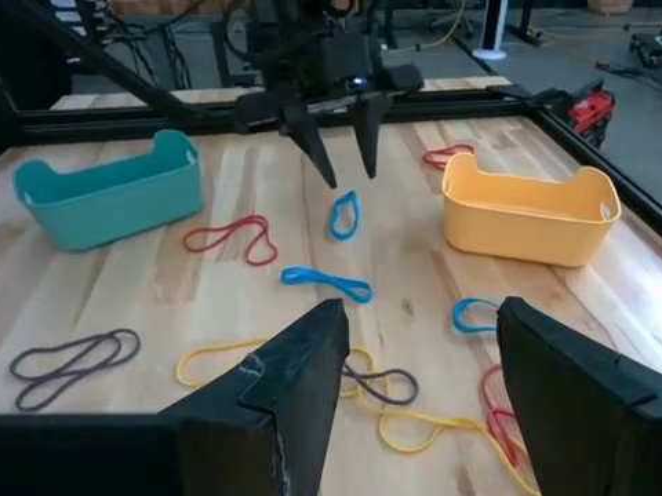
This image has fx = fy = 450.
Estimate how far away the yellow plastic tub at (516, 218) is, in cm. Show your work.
Real size ≈ 14.1 cm
Opposite edges: (444, 201), (614, 220)
Apparent size = sqrt((614 - 444)^2 + (220 - 201)^2) = 171 px
Depth = focal length * real size / apparent size = 450 * 14.1 / 171 = 37.1 cm
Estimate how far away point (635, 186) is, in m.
0.502
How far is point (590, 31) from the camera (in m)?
4.650
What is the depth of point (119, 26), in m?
1.486
